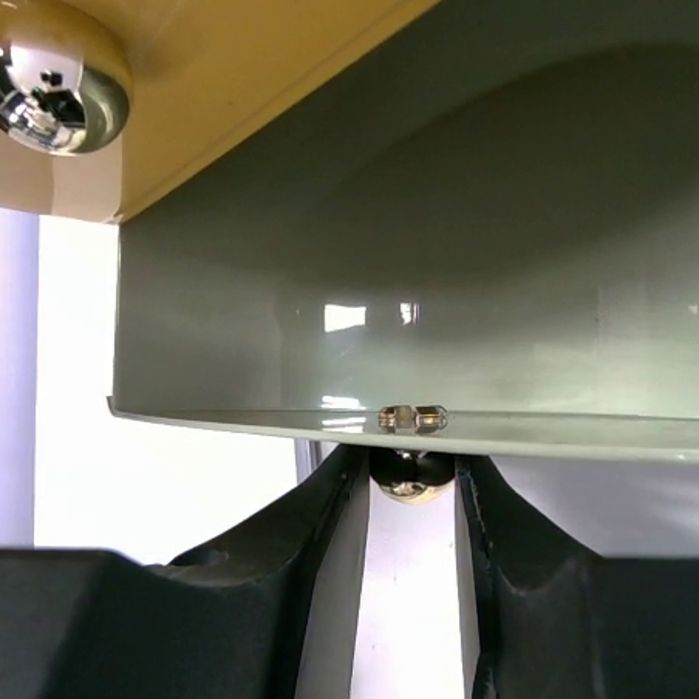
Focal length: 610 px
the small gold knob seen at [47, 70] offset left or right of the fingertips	Left by 5.3 centimeters
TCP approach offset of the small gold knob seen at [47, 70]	1.0 centimeters
